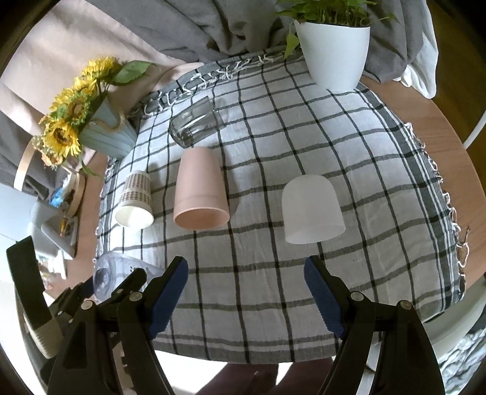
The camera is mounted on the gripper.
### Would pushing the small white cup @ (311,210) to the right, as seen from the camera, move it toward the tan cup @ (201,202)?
no

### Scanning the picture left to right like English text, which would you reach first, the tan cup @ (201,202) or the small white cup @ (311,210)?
the tan cup

